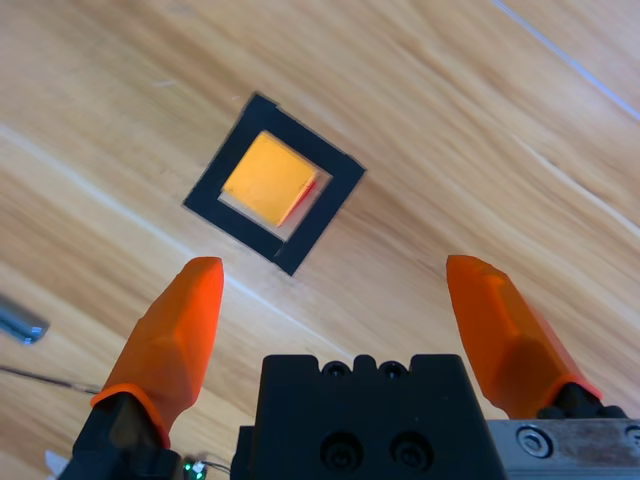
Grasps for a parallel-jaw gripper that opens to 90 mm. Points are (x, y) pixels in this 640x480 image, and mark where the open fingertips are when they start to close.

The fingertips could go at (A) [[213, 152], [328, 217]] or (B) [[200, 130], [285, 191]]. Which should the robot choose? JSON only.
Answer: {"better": "A", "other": "finger_hits_object"}

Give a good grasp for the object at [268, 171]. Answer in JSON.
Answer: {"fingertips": [[235, 153], [312, 210]]}

